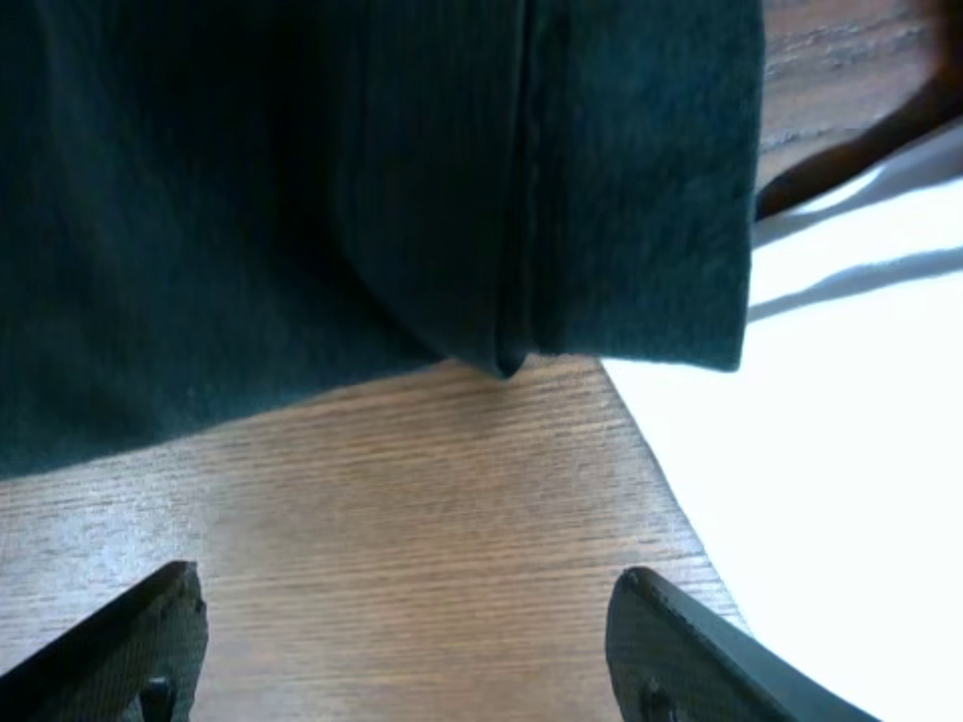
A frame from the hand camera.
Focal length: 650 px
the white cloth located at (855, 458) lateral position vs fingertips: 70 mm right.
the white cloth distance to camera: 100 mm.
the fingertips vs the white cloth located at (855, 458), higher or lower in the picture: Lower.
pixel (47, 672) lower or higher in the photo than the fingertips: Lower.
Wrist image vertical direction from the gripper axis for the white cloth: Up.
